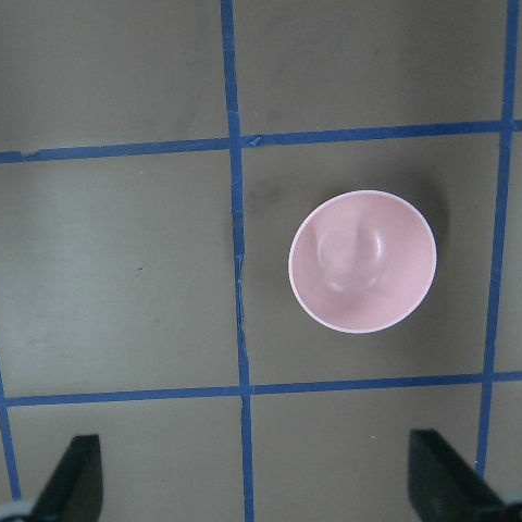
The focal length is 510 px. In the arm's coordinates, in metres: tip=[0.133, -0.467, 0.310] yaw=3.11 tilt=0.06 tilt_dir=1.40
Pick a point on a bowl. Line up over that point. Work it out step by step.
Bowl: at (362, 252)
Going straight down, the gripper lands at: (232, 269)
Gap right in the image ≈ 0.119 m
Gap up in the image ≈ 0.013 m
Image right, in the arm's axes = (cos(yaw), sin(yaw)) = (cos(3.11), sin(3.11)) = (-1.000, 0.032)
Image up, in the arm's axes = (-sin(yaw), cos(yaw)) = (-0.032, -1.000)
Move = gap right × image right + gap up × image up = 0.119 × (-1.000, 0.032) + 0.013 × (-0.032, -1.000) = (-0.119, -0.009) m
Goal = tip + move = (0.133, -0.467) + (-0.119, -0.009) = (0.014, -0.476) m
Distance to move = √((-0.119)² + (-0.009)²) = 0.119 m
Lined up already (within 0.02 m)? 0.119 ≥ 0.02, so no
